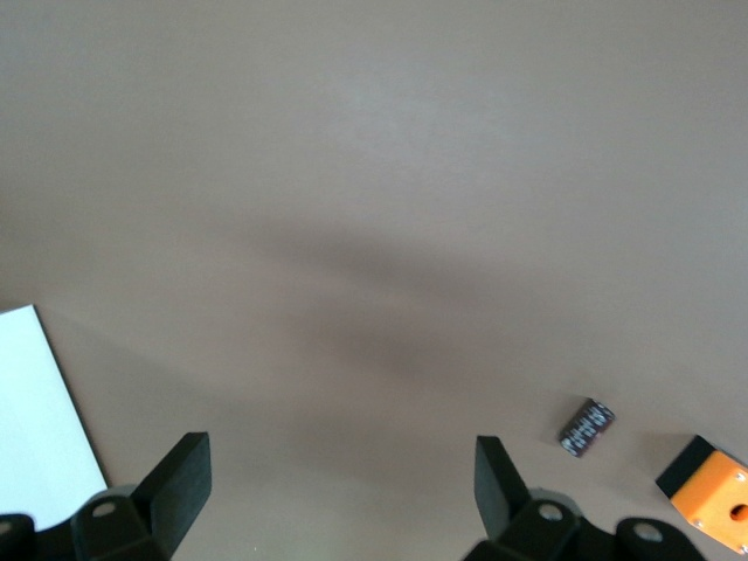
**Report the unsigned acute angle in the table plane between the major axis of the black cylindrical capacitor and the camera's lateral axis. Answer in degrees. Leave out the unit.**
56

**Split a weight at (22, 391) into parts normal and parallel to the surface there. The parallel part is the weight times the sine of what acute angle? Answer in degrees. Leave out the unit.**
89

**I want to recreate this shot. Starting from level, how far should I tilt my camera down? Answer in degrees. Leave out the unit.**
77

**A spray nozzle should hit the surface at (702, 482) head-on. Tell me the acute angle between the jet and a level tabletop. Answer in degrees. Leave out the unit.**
0

